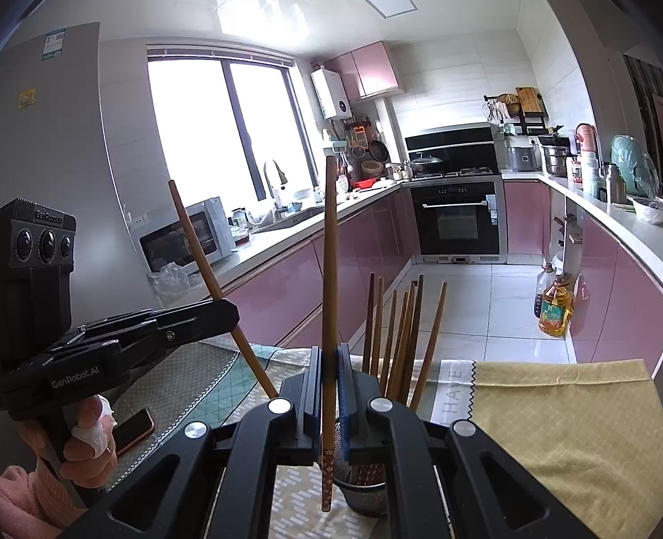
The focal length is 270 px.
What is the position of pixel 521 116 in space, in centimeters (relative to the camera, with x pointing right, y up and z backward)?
(177.1, 147.1, -174.1)

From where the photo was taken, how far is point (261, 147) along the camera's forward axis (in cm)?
186.0

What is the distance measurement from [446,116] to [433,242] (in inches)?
51.63

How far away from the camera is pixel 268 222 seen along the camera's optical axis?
1595 millimetres

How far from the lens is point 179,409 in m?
0.38

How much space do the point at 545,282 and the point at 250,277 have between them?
1.60 meters

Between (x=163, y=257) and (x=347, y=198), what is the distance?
50.43 inches

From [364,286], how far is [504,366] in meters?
1.38

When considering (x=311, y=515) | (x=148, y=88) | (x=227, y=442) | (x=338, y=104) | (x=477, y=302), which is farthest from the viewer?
(x=338, y=104)

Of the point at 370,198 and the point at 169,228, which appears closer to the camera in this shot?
the point at 169,228

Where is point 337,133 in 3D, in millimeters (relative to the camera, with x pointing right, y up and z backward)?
(61, 1314, -2371)

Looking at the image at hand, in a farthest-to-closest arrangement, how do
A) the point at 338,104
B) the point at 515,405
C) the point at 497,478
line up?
the point at 338,104 > the point at 515,405 > the point at 497,478

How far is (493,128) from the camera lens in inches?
76.76

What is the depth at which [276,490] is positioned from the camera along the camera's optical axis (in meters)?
0.23

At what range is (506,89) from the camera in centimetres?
172.6

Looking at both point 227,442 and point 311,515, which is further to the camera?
point 311,515

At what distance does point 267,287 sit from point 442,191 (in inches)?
69.15

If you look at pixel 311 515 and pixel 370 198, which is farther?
pixel 370 198

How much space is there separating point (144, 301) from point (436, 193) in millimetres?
2195

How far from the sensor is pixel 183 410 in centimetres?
37.6

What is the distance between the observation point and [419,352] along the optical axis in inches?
54.89

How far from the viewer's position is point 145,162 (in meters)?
1.04

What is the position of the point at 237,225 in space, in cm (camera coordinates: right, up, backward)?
(-56.5, 27.0, -154.4)
